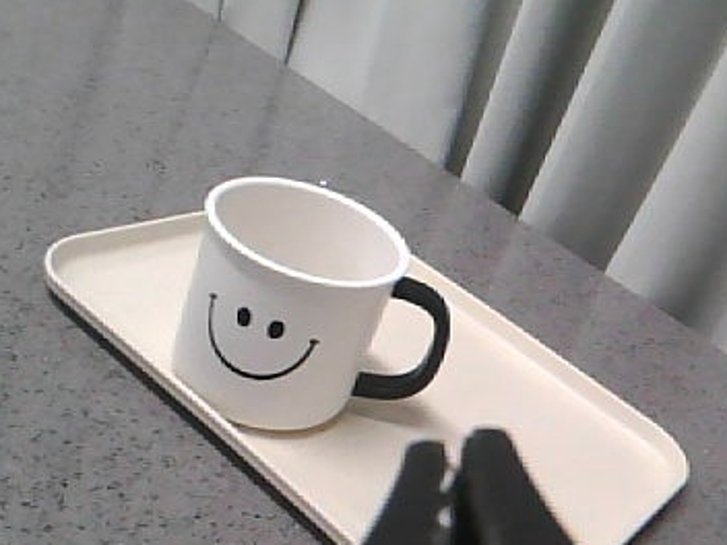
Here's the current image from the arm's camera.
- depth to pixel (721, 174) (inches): 27
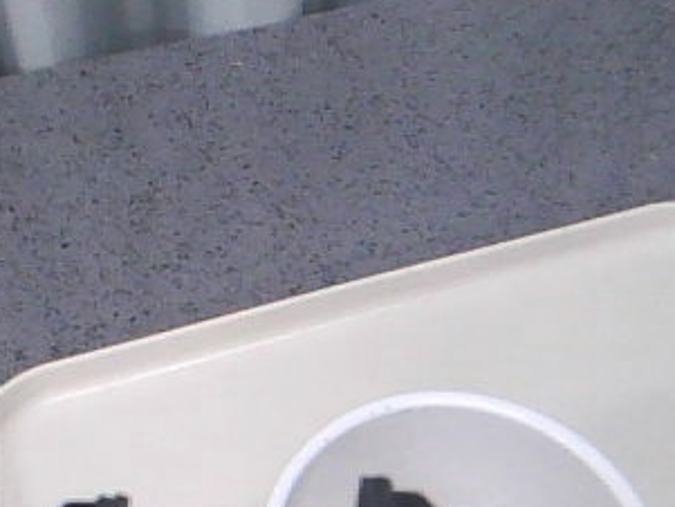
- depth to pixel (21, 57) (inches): 21
